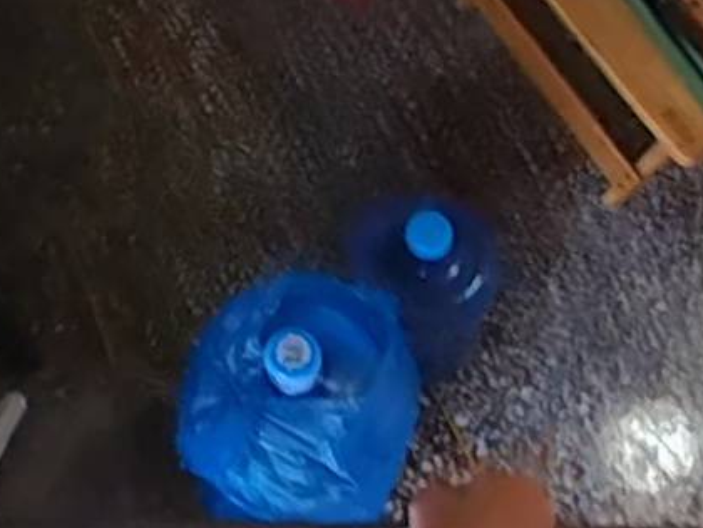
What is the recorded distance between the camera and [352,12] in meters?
1.828

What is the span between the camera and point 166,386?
150.5 cm

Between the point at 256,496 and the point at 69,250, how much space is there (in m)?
0.709

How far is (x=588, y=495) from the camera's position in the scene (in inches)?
57.53

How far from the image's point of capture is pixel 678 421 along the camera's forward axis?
4.988ft

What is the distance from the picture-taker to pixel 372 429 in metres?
1.075

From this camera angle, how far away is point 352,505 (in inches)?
41.99

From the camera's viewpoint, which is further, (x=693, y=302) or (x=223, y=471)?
(x=693, y=302)

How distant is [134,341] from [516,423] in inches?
24.38

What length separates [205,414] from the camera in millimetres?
1075

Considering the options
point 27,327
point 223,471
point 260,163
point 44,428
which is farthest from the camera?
point 260,163

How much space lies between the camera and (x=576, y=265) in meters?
1.621

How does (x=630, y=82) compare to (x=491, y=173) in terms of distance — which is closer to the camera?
(x=630, y=82)

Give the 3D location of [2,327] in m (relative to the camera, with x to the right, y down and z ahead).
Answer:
(-0.557, 0.101, 1.487)

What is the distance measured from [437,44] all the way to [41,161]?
2.553 ft

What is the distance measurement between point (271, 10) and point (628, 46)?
903 millimetres

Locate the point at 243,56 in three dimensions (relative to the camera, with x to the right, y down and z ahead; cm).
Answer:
(-21.0, -40.3, 179.3)

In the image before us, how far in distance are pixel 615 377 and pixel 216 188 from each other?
73.9 centimetres

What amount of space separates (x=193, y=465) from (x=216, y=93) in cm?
87.3

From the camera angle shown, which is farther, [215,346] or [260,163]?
[260,163]

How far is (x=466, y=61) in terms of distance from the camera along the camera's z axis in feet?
5.826

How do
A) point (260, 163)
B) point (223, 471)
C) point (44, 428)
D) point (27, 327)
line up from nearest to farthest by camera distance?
point (223, 471) → point (44, 428) → point (27, 327) → point (260, 163)

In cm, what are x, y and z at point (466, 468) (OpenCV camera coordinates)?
(17.1, 30.6, 147.2)
